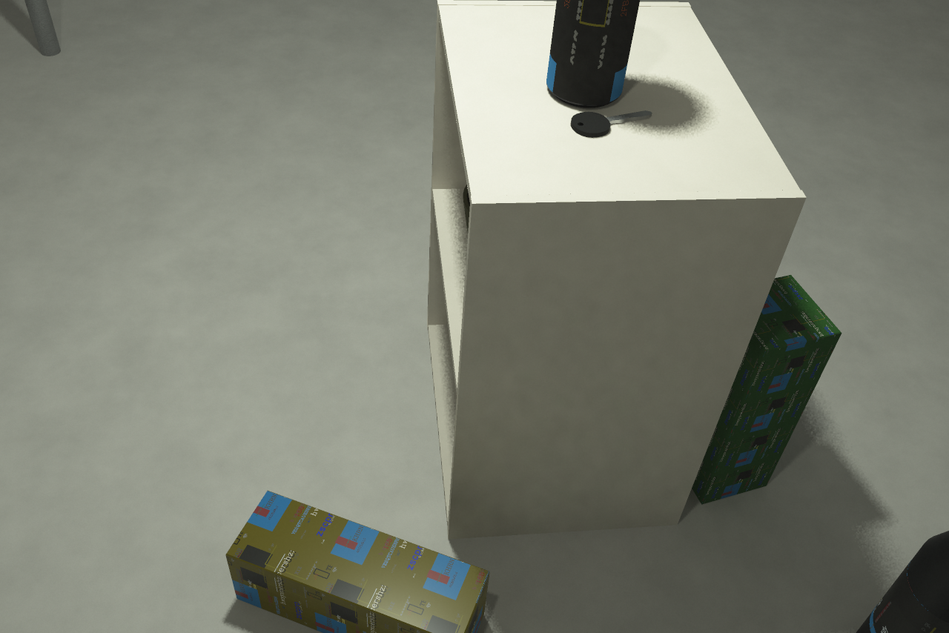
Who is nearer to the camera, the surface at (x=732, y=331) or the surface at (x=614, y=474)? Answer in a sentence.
Between the surface at (x=614, y=474) and the surface at (x=732, y=331), the nearer to the camera turns out to be the surface at (x=732, y=331).

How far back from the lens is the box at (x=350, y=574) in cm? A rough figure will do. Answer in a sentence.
Relative to the camera, the box at (x=350, y=574) sits at a depth of 68cm.

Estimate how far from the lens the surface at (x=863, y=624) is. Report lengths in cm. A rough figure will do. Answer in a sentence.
The surface at (x=863, y=624) has a depth from the camera of 73cm.

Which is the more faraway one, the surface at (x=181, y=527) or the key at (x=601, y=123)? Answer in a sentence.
Seen from the camera, of the surface at (x=181, y=527) and the key at (x=601, y=123) the further one is the surface at (x=181, y=527).

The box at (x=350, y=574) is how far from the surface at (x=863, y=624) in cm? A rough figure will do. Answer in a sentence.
distance from the surface at (x=863, y=624) to the box at (x=350, y=574) is roughly 41cm

